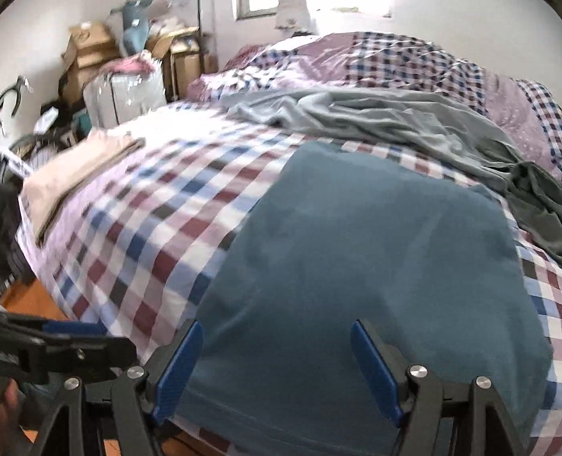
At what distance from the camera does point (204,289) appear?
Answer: roughly 17.4 cm
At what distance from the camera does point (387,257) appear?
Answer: roughly 15.8 cm
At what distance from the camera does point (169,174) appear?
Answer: roughly 29.3 cm
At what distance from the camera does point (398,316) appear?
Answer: roughly 12.9 cm
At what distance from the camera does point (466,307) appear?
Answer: roughly 12.6 cm
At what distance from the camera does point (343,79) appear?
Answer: roughly 73.1 cm
